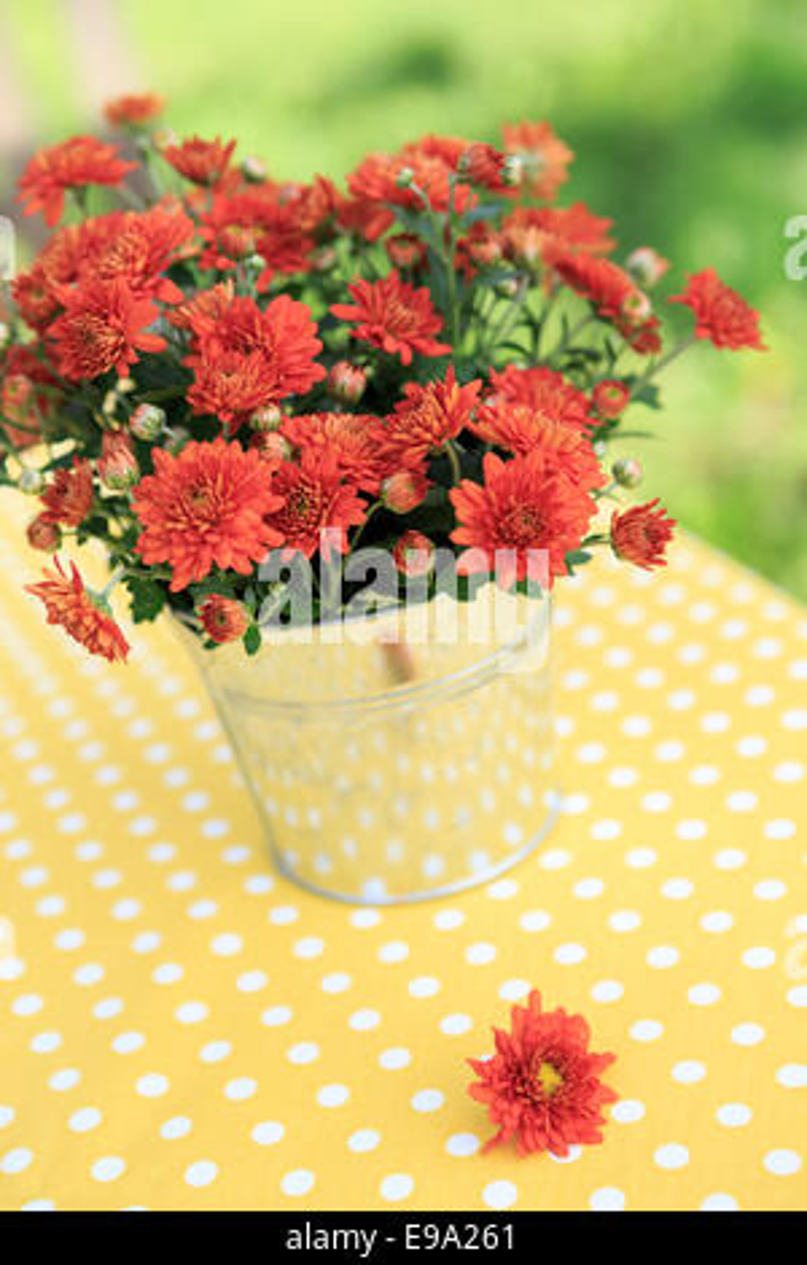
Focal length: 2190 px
How much is the width of the red chrysanthemum flower at column 544, row 1083, in centimeters?
Answer: 4.8 cm.
Find the depth of the red chrysanthemum flower at column 544, row 1083. [centimeters]
Answer: 64.4 cm.
